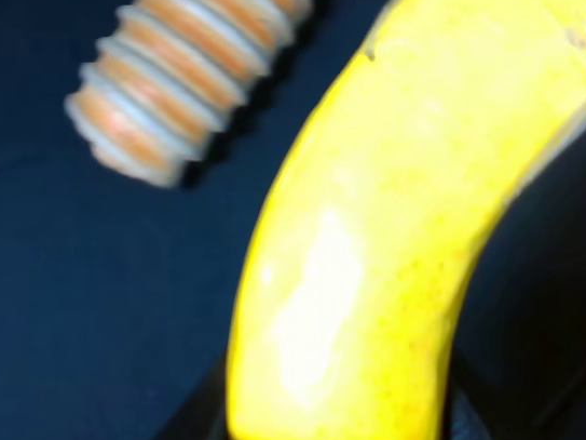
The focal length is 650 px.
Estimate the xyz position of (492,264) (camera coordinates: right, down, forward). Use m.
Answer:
(0.090, 0.020, 0.294)

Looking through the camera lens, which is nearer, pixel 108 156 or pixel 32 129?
pixel 108 156

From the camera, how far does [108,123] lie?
10.47 inches

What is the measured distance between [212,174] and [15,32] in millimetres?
111

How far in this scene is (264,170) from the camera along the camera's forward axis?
0.302m

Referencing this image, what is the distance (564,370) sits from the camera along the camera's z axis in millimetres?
286

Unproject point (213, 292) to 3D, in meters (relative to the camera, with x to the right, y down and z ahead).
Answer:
(-0.036, 0.033, 0.299)

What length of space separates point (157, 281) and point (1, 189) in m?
0.082

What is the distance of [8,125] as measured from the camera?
30.6 cm

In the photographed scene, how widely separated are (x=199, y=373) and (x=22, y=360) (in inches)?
3.14

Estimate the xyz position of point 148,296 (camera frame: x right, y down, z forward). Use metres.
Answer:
(-0.066, 0.035, 0.300)

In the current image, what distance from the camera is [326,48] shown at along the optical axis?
304 millimetres

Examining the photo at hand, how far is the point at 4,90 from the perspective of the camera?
1.006ft

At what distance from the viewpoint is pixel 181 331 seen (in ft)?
0.978

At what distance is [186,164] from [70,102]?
55mm

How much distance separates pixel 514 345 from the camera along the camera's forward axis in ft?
0.949

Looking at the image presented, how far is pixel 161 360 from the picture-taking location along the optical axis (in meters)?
0.298

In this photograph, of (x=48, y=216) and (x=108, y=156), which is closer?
(x=108, y=156)

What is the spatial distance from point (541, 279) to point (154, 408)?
182mm

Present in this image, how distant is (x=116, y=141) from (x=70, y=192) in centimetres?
5.1
